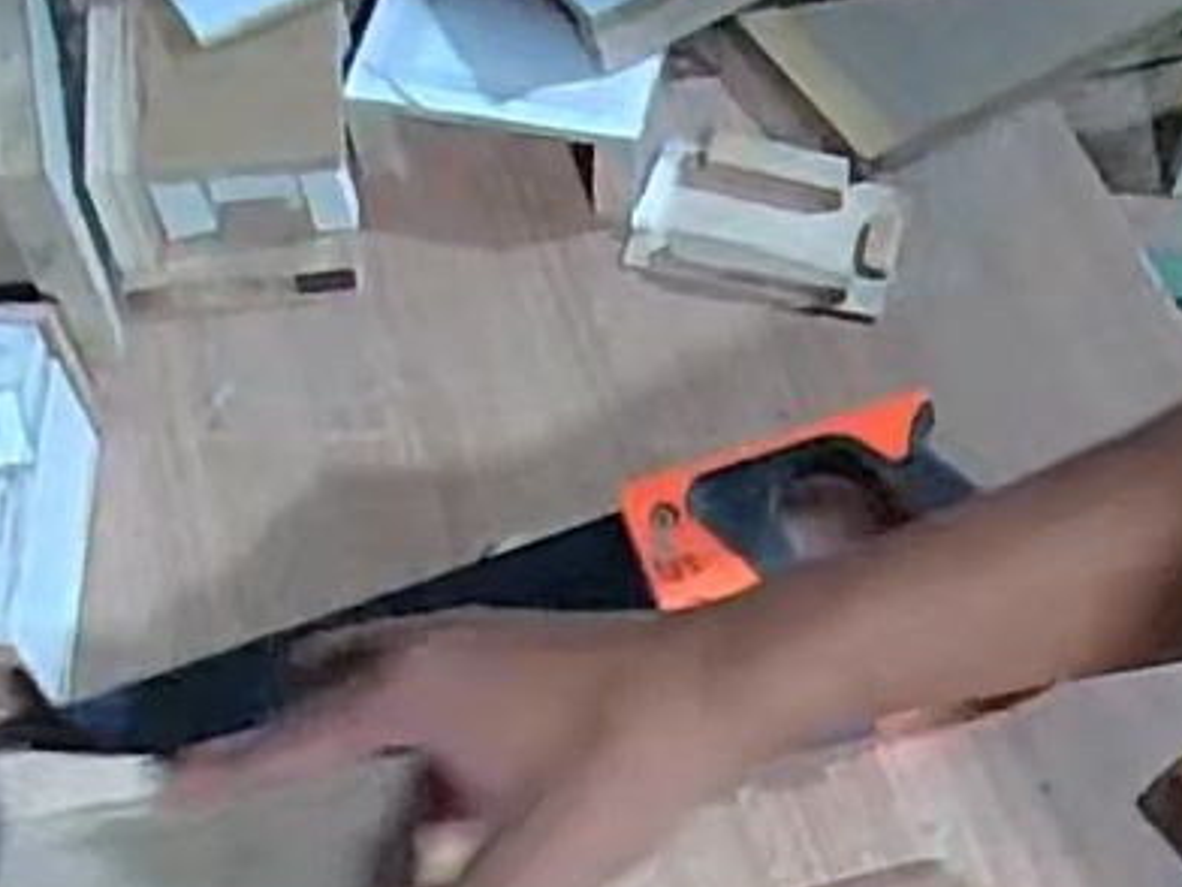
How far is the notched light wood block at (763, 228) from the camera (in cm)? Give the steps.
Endpoints: (635, 198), (900, 253)
True size: about 11.1 cm
Size in pixels = sqrt((900 - 635)^2 + (253 - 198)^2) = 271 px
Focal length: about 1720 px
Distance from the camera = focal length * true size / size in pixels = 1720 * 11.1 / 271 = 70.5 cm
